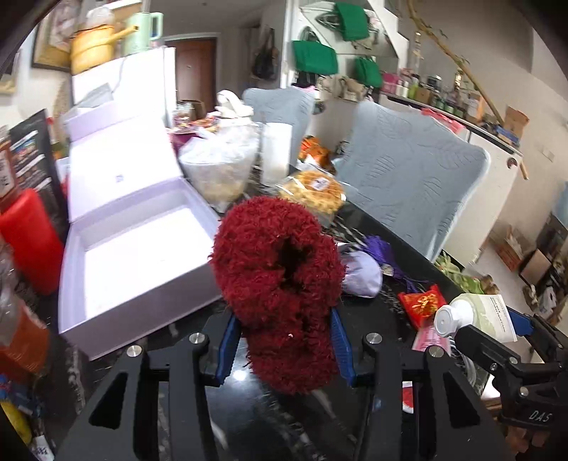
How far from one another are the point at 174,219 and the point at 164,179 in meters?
0.07

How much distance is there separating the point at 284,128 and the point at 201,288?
318mm

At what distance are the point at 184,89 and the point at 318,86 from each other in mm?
2544

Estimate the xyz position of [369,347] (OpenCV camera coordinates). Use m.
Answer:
(0.033, 0.042, 0.072)

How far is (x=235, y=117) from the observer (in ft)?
1.61

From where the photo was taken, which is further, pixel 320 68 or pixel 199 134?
pixel 320 68

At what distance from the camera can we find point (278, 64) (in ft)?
5.15

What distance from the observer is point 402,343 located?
0.644 ft

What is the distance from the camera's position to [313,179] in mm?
350

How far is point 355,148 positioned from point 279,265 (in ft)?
2.15

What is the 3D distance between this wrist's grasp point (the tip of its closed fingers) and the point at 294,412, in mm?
117

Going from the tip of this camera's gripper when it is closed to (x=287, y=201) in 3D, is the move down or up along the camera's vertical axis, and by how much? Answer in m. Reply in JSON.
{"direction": "up", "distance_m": 0.053}

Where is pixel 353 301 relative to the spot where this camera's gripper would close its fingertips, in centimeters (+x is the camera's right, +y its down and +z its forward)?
(8.4, 3.8, 11.2)

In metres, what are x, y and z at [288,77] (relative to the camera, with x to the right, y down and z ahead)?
(0.050, -1.481, 1.586)

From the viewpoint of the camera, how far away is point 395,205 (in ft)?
1.78

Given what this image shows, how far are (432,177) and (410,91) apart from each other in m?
1.31

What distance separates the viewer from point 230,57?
243.4 centimetres

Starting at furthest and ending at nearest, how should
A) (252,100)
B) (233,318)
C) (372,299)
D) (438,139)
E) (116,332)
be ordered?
(252,100), (438,139), (372,299), (116,332), (233,318)

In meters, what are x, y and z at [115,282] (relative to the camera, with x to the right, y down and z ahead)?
(-0.228, 0.058, 0.229)

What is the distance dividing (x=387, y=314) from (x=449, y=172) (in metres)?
0.44

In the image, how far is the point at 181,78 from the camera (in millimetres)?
2625

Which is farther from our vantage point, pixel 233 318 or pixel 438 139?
pixel 438 139

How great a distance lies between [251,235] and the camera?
90 millimetres

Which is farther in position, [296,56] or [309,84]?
[309,84]

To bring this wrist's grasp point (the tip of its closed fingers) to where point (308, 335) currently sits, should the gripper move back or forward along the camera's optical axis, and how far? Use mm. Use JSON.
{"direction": "back", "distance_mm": 31}

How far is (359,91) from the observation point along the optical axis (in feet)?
6.41

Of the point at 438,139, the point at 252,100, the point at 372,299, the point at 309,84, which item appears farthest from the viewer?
the point at 309,84
